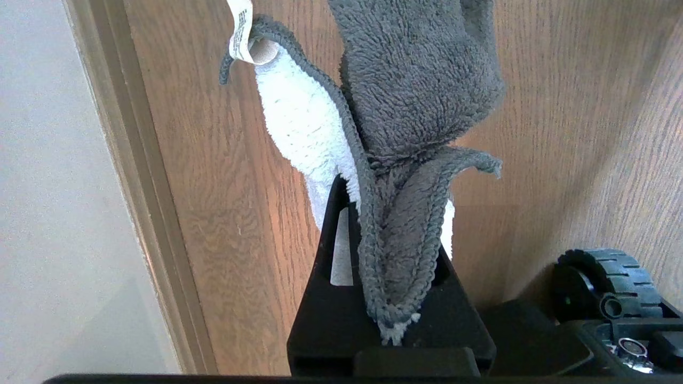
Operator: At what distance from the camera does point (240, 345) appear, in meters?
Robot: about 0.621 meters
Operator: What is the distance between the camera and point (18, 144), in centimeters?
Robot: about 29.9 centimeters
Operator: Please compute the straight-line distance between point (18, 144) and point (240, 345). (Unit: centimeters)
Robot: about 46.0 centimeters
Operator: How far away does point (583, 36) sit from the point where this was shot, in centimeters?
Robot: about 40.1 centimeters
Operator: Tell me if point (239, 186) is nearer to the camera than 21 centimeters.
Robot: no
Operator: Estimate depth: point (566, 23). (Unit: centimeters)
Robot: about 39.6 centimeters
